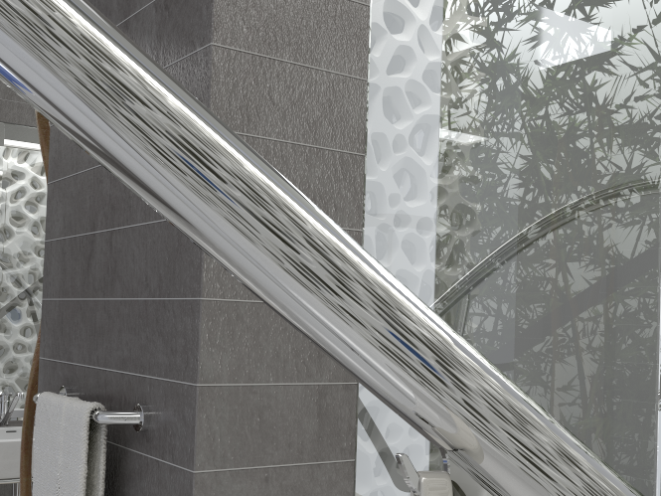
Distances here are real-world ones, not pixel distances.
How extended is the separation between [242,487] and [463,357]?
97 centimetres

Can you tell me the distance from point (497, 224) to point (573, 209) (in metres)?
0.23

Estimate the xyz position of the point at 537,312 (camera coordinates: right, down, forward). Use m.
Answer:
(0.42, 0.13, 1.80)

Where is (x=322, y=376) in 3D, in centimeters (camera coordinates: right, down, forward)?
(-1, 22, 148)

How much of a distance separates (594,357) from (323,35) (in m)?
0.92

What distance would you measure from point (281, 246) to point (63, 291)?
1541 mm

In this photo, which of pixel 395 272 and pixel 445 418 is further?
pixel 395 272

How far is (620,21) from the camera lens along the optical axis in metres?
2.00

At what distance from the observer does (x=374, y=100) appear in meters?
1.58

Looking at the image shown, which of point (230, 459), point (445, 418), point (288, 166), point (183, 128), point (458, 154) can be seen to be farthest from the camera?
point (458, 154)

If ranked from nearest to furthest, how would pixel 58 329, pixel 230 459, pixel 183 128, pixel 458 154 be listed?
pixel 183 128
pixel 230 459
pixel 458 154
pixel 58 329

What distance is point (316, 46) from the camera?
4.96 feet

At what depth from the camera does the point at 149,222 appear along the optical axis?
1.54m

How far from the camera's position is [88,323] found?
175cm

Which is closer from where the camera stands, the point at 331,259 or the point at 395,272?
the point at 331,259

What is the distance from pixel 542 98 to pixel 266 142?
2.23 ft

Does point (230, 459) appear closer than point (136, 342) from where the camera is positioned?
Yes

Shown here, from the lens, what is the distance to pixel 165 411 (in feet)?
4.71

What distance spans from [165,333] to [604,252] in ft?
3.29

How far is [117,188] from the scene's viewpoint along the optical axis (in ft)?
5.50

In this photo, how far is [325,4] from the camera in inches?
60.1

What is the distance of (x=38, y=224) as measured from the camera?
363cm

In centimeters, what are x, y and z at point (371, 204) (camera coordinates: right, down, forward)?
(7, -8, 156)
